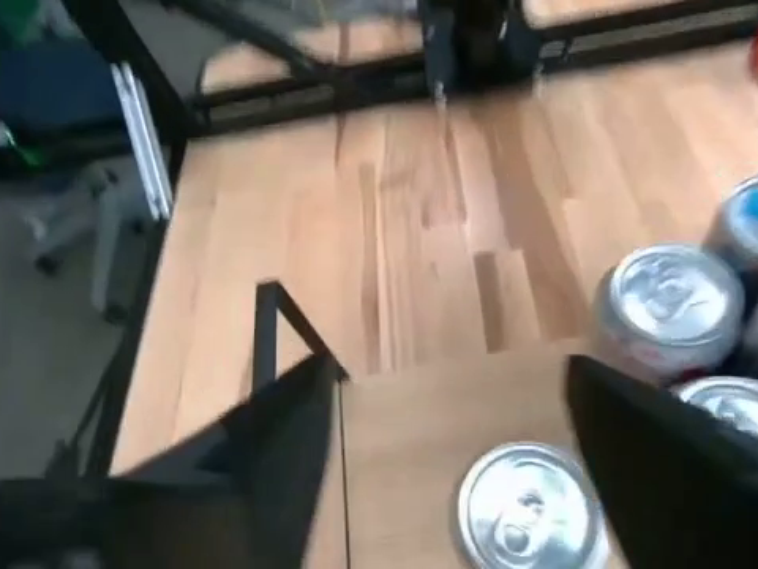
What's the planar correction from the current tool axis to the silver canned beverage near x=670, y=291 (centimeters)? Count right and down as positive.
[+10.6, +2.9]
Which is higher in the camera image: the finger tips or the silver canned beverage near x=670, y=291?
the silver canned beverage near x=670, y=291
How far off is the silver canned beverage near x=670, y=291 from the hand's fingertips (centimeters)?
16.4
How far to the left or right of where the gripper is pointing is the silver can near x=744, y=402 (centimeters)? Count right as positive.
+12.0
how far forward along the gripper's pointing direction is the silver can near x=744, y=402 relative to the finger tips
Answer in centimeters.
7.7
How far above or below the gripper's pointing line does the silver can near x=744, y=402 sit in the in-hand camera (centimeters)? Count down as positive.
+5.9
